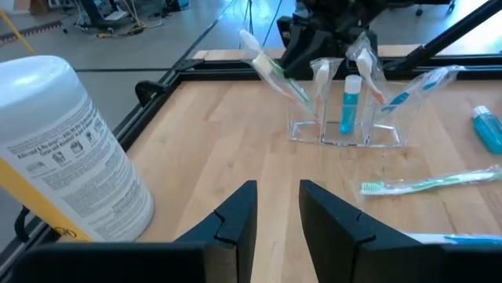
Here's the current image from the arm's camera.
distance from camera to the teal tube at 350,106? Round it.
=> 39 cm
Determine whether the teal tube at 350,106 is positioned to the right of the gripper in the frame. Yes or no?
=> Yes
